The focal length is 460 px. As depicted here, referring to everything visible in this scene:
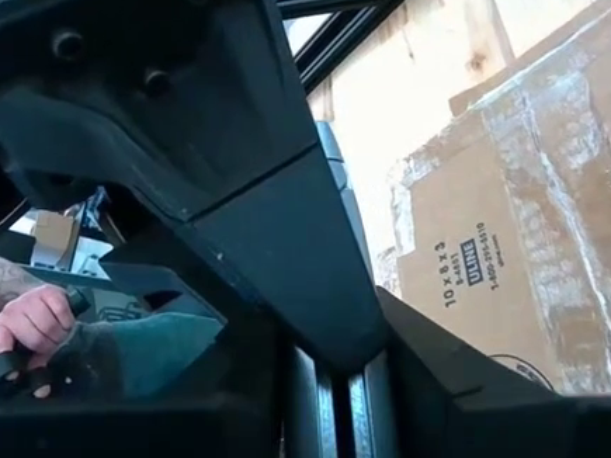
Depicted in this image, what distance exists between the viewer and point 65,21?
0.210 feet

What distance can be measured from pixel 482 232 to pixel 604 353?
83mm

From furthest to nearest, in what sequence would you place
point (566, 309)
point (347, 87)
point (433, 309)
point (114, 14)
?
point (347, 87) > point (433, 309) > point (566, 309) > point (114, 14)

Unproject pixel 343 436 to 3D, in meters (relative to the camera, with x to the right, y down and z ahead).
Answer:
(0.006, 0.034, 0.075)

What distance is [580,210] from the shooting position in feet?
0.659

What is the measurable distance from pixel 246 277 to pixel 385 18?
55.6 cm

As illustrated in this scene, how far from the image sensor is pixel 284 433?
76 millimetres

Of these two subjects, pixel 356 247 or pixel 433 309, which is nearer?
pixel 356 247

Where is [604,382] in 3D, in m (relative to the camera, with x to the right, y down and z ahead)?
(0.111, 0.057, 0.175)

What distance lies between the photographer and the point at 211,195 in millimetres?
73

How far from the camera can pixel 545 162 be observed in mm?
224

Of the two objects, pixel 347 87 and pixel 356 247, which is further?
pixel 347 87

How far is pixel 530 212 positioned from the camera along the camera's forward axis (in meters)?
0.223

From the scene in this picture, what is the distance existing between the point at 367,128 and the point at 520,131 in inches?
11.51

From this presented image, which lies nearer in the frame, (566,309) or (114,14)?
(114,14)

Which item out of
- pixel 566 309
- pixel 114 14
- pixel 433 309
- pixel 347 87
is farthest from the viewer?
pixel 347 87

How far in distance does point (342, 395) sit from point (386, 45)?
0.525 meters

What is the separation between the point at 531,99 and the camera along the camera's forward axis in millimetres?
241

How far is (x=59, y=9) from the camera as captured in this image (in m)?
0.063

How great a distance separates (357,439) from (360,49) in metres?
0.574

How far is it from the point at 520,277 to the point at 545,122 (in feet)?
0.258

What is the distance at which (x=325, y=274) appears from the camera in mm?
77

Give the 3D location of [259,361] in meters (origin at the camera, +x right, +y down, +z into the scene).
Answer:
(-0.007, 0.020, 0.067)
